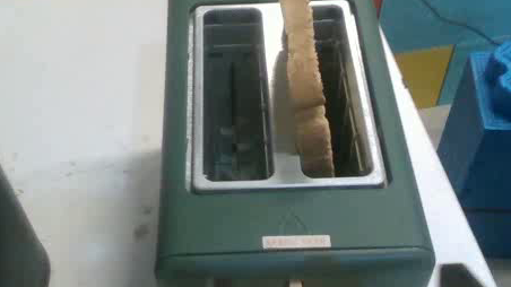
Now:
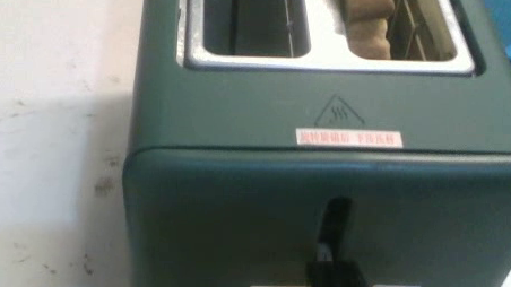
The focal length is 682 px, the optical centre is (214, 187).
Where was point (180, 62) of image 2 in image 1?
[188, 186]
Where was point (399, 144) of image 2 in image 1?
[328, 244]
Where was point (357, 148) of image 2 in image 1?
[301, 249]
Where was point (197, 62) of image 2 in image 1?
[198, 187]
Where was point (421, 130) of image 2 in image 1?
[344, 233]
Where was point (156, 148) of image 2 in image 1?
[174, 255]
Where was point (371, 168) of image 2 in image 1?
[310, 262]
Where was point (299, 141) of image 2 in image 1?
[264, 246]
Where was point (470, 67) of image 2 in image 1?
[382, 179]
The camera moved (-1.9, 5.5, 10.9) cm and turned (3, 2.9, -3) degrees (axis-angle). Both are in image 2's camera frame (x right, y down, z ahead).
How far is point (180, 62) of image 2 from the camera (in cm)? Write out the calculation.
In image 1: (188, 186)
Lens distortion: small
With the camera's turn undone = (188, 186) rotated by (-3, -2.9, 3) degrees = (152, 220)
Disparity in y = 220 - 62 = 158 px
Pixels from centre = 220 - 187 = 33 px
Depth = (focal length × move down - pixels from centre × move ahead) / disparity = (682 × 5.5 - 33 × 10.9) / 158 = (3751 - 359.7) / 158 = 3391.3 / 158 = 21.5 cm
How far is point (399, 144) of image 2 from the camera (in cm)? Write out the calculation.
In image 1: (328, 244)
Lens distortion: small
With the camera's turn undone = (328, 244) rotated by (-3, -2.9, 3) degrees = (289, 285)
Disparity in y = 285 - 144 = 141 px
Pixels from centre = 285 - 187 = 98 px
Depth = (focal length × move down - pixels from centre × move ahead) / disparity = (682 × 5.5 - 98 × 10.9) / 141 = (3751 - 1068.2) / 141 = 2682.8 / 141 = 19.0 cm
